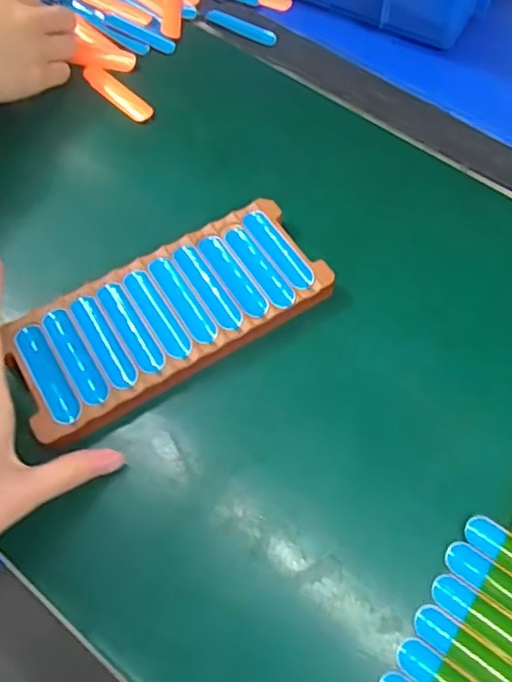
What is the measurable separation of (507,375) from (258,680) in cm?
19.4

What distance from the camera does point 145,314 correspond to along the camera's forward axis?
34.2cm

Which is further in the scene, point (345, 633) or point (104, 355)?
point (104, 355)

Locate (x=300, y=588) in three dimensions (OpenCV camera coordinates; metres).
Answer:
(0.021, 0.113, 0.293)

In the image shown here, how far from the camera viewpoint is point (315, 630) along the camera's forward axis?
0.934 ft

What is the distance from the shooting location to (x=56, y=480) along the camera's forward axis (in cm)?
29.3

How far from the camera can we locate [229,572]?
29.7 centimetres

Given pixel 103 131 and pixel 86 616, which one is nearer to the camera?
pixel 86 616

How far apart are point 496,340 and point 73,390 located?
0.759ft

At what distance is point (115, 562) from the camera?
304 mm

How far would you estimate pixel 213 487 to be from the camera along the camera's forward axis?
0.314m

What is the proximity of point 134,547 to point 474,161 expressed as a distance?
0.314 metres

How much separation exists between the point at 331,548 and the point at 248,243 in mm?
174

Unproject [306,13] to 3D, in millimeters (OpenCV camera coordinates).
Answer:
(42, -270, 492)

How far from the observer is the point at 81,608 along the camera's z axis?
296 millimetres

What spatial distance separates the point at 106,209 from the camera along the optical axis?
1.306 feet

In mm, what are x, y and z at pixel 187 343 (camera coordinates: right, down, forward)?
(-36, 1, 336)

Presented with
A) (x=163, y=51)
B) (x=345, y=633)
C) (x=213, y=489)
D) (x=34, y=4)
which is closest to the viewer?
(x=345, y=633)

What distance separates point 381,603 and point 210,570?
0.080 meters

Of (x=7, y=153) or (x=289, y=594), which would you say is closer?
(x=289, y=594)

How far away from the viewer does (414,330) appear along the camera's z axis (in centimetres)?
35.1

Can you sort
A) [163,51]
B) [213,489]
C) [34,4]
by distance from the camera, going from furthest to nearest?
1. [163,51]
2. [34,4]
3. [213,489]

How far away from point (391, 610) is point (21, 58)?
39.9cm
